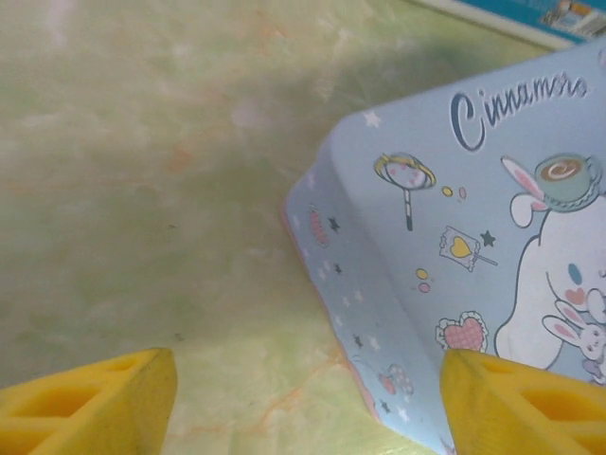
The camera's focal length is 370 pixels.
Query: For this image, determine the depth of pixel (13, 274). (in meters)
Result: Roughly 0.145 m
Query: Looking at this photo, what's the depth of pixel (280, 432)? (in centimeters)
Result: Roughly 16.2 cm
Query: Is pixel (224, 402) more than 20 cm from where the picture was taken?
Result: No
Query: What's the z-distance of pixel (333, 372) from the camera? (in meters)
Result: Roughly 0.175 m
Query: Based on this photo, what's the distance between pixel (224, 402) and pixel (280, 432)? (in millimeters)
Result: Roughly 28 mm
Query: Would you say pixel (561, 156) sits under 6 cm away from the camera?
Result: No
